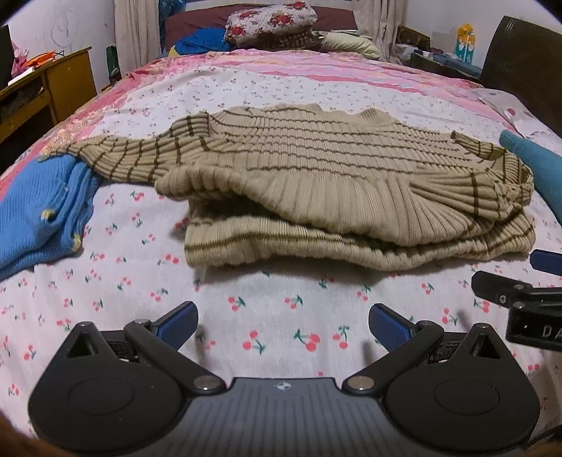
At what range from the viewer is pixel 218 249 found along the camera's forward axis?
0.17 meters

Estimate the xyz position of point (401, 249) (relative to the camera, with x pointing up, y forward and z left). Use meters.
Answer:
(-0.004, 0.194, -0.093)

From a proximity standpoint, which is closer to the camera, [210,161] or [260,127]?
[210,161]

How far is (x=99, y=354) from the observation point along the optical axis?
0.198ft

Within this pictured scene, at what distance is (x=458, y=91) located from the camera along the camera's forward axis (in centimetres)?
77.3

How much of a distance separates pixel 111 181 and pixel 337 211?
0.851 ft

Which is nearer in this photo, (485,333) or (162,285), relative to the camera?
(485,333)

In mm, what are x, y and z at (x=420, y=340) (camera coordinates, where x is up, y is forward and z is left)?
(-33, 78, -48)

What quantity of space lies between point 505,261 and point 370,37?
1.80 m

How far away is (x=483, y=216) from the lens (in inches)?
7.53

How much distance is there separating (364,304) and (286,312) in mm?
61

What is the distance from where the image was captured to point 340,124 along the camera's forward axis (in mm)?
336

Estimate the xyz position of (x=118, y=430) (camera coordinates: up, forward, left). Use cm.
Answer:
(-3.9, 3.6, 3.5)

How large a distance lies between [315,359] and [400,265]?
0.10 m

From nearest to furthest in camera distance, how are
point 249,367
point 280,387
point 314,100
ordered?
point 280,387, point 249,367, point 314,100

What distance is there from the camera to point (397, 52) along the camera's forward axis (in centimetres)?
155.2

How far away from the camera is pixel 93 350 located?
0.07m

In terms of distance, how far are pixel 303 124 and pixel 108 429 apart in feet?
1.22

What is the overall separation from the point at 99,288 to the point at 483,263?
353 millimetres

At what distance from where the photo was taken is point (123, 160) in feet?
0.83

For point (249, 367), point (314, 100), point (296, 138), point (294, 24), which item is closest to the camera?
point (249, 367)

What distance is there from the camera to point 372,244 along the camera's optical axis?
0.19m

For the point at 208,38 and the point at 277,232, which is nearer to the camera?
the point at 277,232
